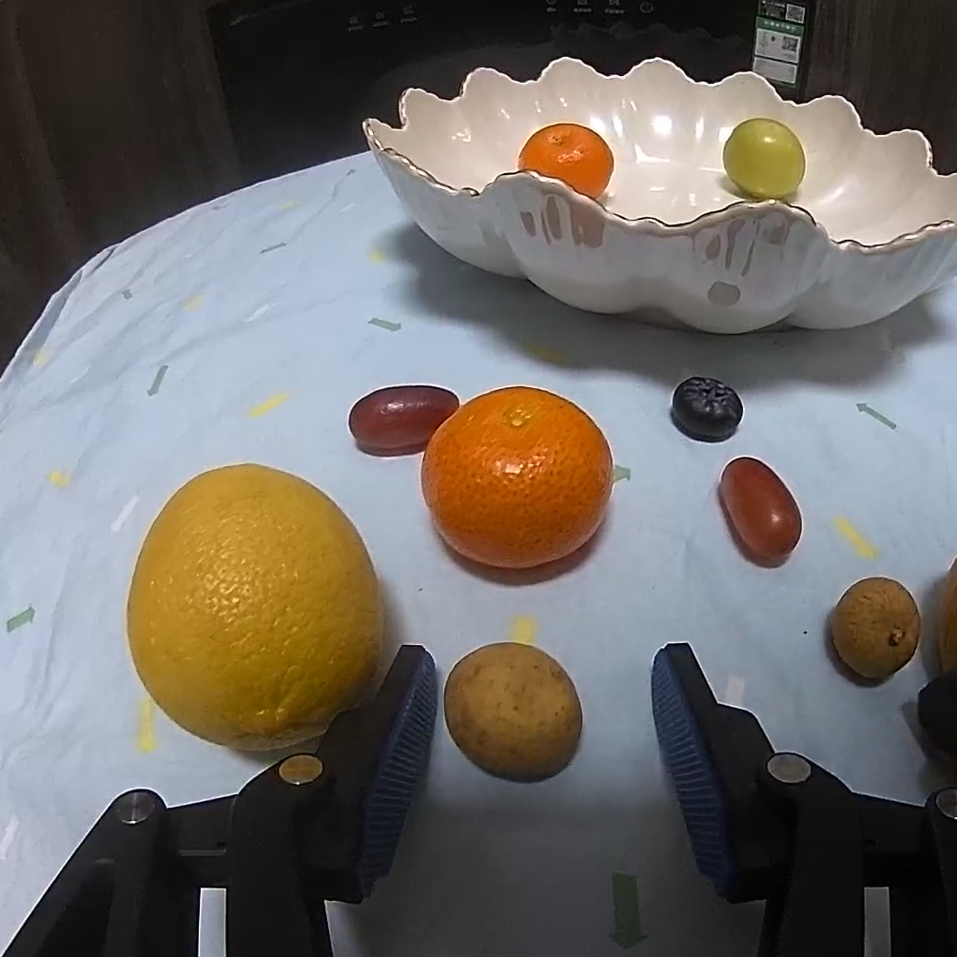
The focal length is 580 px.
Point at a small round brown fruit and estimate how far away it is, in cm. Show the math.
Location: (513, 712)
Opposite edges: (450, 734), (576, 692)
Size in the image = sqrt((576 - 450)^2 + (734 - 692)^2) = 133 px
Actual size: about 2.5 cm
Distance from the camera = focal length * actual size / size in the image = 580 * 2.5 / 133 = 10.9 cm
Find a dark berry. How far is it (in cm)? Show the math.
Location: (708, 406)
Opposite edges: (671, 403), (742, 417)
Size in the image = sqrt((742 - 671)^2 + (417 - 403)^2) = 72 px
Actual size: about 2.2 cm
Distance from the camera = focal length * actual size / size in the image = 580 * 2.2 / 72 = 17.7 cm
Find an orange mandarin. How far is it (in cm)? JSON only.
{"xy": [517, 487], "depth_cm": 12.5}
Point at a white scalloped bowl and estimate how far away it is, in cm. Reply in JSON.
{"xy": [741, 281], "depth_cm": 14.9}
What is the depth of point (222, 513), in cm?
9.3
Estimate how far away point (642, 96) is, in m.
0.303
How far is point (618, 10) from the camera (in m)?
0.367
